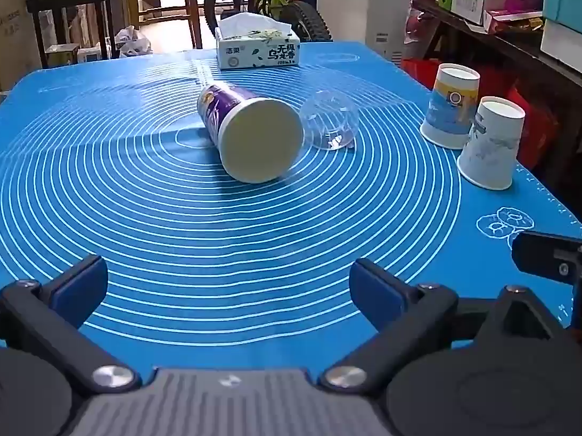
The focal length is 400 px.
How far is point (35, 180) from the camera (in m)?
0.39
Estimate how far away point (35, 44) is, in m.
0.98
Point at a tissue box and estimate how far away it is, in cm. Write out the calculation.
Location: (249, 40)
Endpoints: (217, 42), (298, 37)
Size in pixels = sqrt((298 - 217)^2 + (42 - 37)^2) = 81 px
Actual size ≈ 13.3 cm
Distance = focal length * actual size / size in pixels = 400 * 13.3 / 81 = 65.7 cm
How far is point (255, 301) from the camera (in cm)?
26.0
